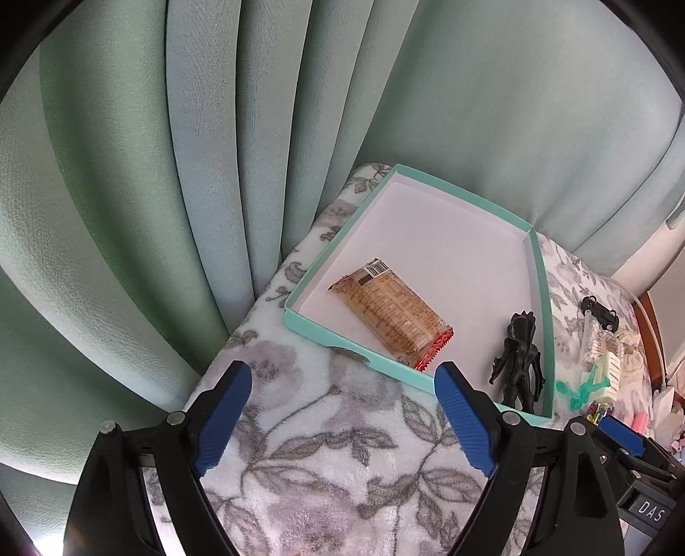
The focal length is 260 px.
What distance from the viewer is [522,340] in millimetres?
190

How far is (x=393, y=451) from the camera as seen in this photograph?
15.5 centimetres

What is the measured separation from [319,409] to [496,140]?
1.286ft

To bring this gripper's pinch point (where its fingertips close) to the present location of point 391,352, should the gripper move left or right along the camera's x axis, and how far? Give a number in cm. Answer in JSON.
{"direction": "right", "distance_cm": 3.9}

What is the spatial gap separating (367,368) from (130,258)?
0.188 m

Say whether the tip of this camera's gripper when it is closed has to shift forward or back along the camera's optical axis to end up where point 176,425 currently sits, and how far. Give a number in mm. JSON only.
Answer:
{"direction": "back", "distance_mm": 68}

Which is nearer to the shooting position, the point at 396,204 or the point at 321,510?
the point at 321,510

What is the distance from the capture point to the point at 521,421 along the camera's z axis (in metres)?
0.062

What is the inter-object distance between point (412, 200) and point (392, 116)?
13.2cm

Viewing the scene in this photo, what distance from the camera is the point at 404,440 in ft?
0.525

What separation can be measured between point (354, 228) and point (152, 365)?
0.225m

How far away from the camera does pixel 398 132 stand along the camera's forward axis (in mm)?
330

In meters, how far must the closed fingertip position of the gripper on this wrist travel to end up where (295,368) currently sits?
0.066

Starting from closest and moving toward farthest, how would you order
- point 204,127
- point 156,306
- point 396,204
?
point 204,127 < point 156,306 < point 396,204

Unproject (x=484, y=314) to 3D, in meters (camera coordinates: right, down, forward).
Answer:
(0.142, 0.020, 0.234)

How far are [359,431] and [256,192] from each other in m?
0.182

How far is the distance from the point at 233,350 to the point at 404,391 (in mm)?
133

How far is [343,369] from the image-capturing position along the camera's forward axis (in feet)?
0.619

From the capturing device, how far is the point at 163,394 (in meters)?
0.144

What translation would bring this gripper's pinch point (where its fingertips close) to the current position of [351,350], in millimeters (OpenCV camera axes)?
(7, 4, 47)

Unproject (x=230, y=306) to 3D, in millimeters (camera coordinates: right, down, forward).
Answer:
(-101, 11, 224)

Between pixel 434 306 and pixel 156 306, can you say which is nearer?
pixel 156 306

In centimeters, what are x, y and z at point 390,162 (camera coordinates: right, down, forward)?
(7.8, -21.0, 37.7)

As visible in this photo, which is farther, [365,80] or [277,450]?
[365,80]

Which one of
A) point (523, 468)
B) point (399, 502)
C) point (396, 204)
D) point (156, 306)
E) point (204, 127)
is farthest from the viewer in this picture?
point (396, 204)

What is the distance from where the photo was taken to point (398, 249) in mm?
274

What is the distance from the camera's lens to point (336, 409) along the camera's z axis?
169 millimetres
